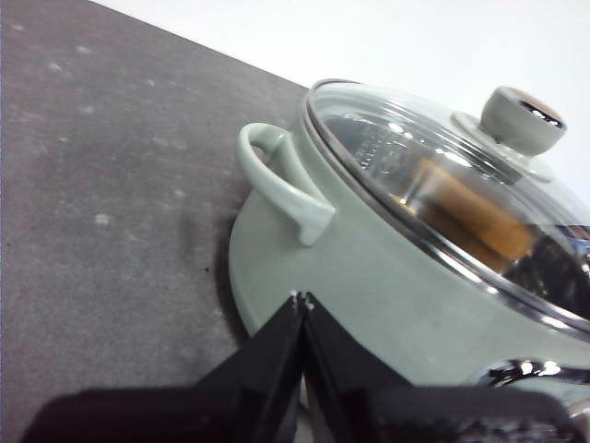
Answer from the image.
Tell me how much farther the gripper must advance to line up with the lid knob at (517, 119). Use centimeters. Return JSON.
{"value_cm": 12.0}
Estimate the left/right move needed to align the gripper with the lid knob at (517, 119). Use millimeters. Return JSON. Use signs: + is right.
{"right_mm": 118}
